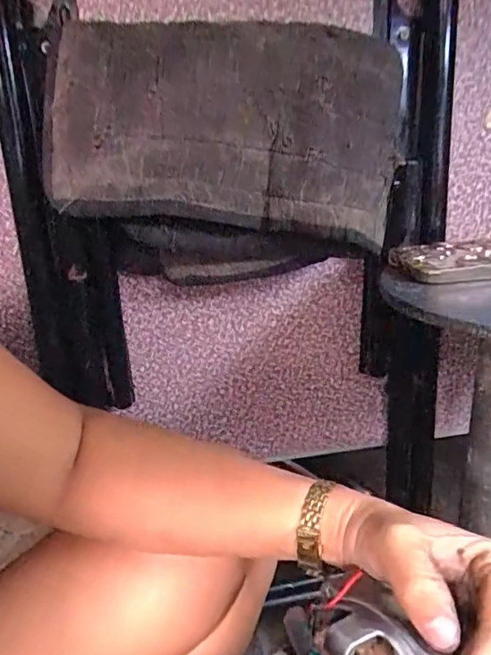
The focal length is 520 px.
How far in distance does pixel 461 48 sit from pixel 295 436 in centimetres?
40.5

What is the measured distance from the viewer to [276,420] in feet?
1.823

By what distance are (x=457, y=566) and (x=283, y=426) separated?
31.9 centimetres

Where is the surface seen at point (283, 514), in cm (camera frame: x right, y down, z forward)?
(2.3, 11.3, 31.4)

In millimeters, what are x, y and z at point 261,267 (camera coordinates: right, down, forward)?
(14, -50, 436)

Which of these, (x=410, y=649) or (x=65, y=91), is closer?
(x=410, y=649)

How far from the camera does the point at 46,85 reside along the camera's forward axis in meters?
0.381

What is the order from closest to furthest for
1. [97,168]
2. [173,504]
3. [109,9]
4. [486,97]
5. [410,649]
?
1. [410,649]
2. [173,504]
3. [97,168]
4. [109,9]
5. [486,97]

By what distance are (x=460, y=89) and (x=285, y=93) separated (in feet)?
0.650

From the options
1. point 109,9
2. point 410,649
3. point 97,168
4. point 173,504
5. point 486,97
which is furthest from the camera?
point 486,97

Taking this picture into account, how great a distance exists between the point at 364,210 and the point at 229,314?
181mm

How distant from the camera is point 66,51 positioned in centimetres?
37.8

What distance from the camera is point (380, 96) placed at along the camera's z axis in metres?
0.399

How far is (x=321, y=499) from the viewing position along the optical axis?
30.9 cm

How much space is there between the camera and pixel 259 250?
419mm

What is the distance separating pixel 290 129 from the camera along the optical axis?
381 millimetres

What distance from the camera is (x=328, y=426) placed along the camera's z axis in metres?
0.571

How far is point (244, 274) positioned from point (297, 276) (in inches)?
3.33

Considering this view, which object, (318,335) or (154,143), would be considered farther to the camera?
(318,335)

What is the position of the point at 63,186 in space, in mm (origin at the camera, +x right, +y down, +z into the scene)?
(-132, -103, 378)

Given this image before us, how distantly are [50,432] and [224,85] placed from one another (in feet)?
0.892

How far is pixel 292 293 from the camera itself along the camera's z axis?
51.7cm

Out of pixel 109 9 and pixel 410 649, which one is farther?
pixel 109 9
